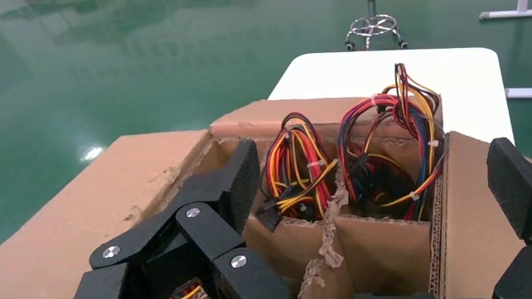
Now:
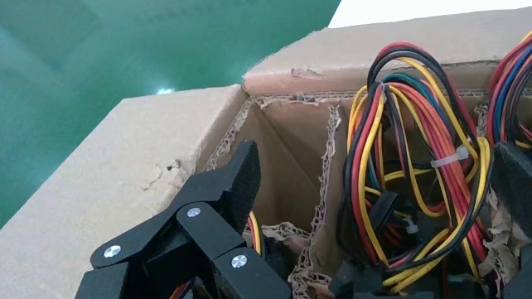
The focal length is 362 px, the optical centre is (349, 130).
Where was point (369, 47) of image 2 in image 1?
[283, 113]
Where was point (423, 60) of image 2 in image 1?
[305, 121]
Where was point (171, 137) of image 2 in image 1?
[163, 157]
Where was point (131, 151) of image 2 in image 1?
[135, 165]
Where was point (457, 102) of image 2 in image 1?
[319, 142]
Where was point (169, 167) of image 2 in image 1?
[164, 171]
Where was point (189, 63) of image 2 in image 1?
[131, 119]
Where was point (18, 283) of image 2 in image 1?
[67, 232]
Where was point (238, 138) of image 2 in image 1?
[204, 159]
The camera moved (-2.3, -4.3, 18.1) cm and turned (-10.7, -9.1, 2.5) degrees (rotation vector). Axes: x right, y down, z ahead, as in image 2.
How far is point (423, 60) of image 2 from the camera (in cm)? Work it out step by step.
In image 1: (305, 121)
Lens distortion: small
With the camera's turn undone = (305, 121) rotated by (10.7, 9.1, -2.5) degrees = (361, 53)
Disparity in x = 361 − 423 = -62 px
Pixels from centre = 361 − 349 = 12 px
Depth = (focal length × move right − pixels from centre × move ahead) ÷ disparity = (362 × (-2.3) − 12 × 18.1) ÷ (-62) = (-832.6 − 217.2) ÷ (-62) = -1049.8 ÷ (-62) = 16.9 cm
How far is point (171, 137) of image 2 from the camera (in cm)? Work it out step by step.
In image 1: (163, 157)
Lens distortion: small
With the camera's turn undone = (163, 157) rotated by (10.7, 9.1, -2.5) degrees = (230, 96)
Disparity in x = 230 − 171 = 59 px
Pixels from centre = 230 − 349 = -119 px
Depth = (focal length × move right − pixels from centre × move ahead) ÷ disparity = (362 × (-2.3) − (-119) × 18.1) ÷ 59 = (-832.6 − (-2153.9)) ÷ 59 = 1321.3 ÷ 59 = 22.4 cm
